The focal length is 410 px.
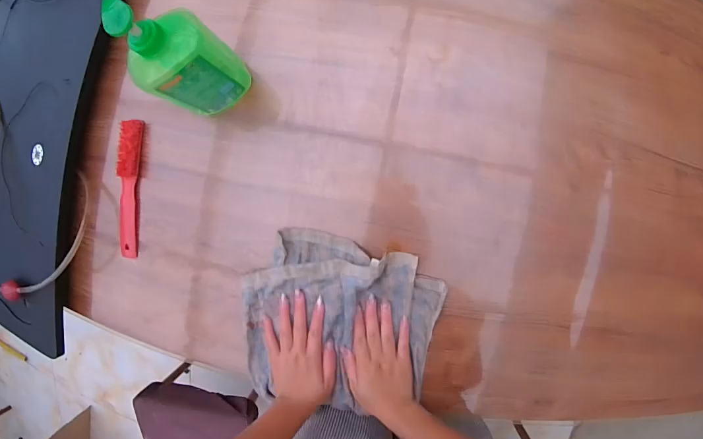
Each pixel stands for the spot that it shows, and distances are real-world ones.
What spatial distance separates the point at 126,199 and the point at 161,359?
1.255 meters

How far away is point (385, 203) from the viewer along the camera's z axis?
1.787 feet

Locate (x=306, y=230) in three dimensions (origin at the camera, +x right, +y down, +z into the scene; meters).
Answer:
(-0.061, 0.015, 0.551)

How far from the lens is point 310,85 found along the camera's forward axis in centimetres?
54.4

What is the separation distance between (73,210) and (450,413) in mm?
708

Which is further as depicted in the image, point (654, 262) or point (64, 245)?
point (64, 245)

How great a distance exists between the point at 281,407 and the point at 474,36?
56.4cm

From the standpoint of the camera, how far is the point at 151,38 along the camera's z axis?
1.062ft

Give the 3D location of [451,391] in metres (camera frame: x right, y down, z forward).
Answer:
(0.142, 0.257, 0.552)

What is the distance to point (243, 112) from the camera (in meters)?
0.557

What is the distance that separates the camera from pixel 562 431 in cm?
127.1

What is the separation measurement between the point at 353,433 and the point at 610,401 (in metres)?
0.439

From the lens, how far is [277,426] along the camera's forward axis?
45.9 centimetres

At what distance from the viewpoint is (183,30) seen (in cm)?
35.6

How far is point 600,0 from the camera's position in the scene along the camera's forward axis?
1.603 feet

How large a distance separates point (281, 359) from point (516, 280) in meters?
0.347

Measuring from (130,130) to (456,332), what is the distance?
568 millimetres

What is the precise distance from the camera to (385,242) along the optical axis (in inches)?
21.49

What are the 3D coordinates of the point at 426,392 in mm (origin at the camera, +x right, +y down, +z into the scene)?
(105, 258, 553)
